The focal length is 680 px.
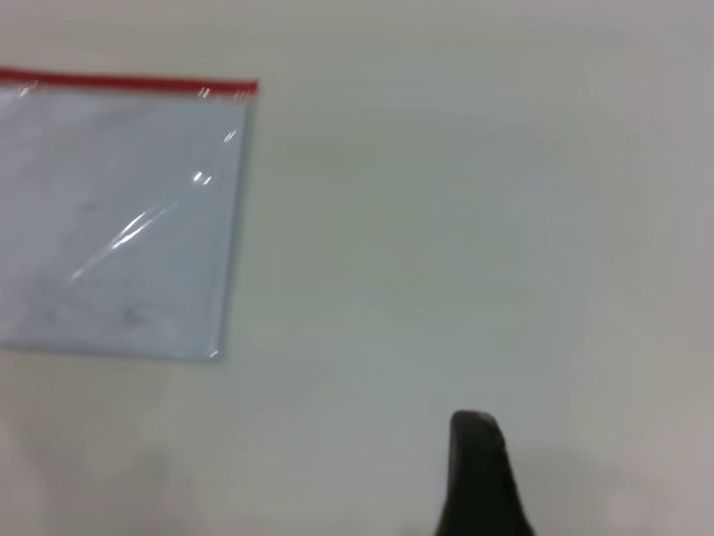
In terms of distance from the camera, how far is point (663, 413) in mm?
482

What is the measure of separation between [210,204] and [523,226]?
9.90 inches

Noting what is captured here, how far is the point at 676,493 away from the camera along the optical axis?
0.465 meters

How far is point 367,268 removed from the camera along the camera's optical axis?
529 millimetres

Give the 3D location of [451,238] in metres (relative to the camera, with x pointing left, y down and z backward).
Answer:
(-0.079, -0.028, -0.533)

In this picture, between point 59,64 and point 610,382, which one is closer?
point 610,382

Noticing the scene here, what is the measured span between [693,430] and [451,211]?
0.233 m

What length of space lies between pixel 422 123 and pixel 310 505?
0.314m

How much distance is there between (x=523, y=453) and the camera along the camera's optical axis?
0.479 meters

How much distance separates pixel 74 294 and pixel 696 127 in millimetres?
514

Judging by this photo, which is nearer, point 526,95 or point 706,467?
point 706,467

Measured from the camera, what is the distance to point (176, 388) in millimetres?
509

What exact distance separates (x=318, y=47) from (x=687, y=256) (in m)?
0.347

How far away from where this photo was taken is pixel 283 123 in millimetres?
575

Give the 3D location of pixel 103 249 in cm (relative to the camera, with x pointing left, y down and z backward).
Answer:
(19.8, -1.9, -54.6)

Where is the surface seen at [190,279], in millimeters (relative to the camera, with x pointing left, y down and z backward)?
(126, 5, -534)

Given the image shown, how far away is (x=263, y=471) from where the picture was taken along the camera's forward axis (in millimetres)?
487

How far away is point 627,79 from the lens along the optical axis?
570mm

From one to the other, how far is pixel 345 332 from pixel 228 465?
0.128 m

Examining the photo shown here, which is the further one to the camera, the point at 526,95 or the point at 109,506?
the point at 526,95

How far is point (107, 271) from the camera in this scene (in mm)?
540
